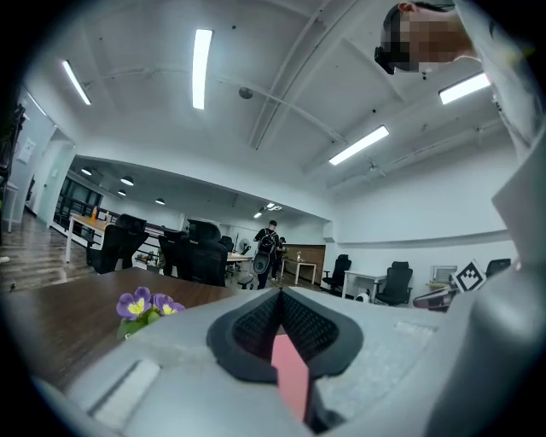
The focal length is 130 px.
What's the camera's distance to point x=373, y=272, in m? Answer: That's 2.401 m.
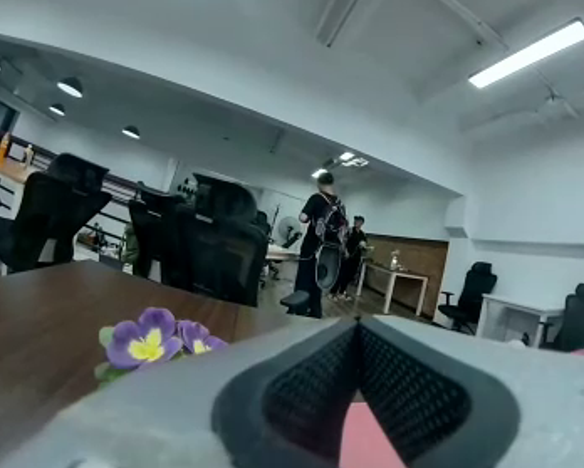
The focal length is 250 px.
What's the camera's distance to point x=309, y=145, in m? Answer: That's 4.699 m.
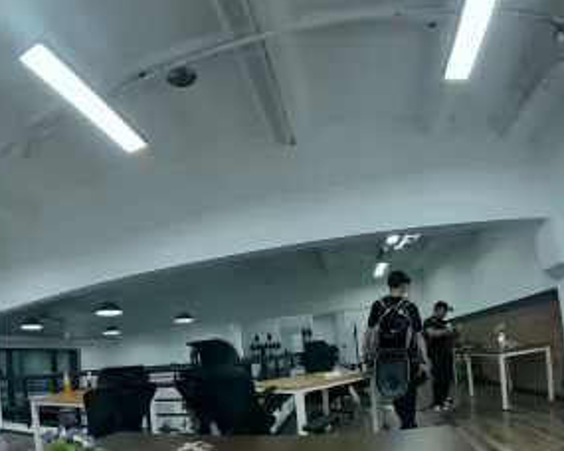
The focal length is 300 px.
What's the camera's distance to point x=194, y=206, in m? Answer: That's 3.553 m.
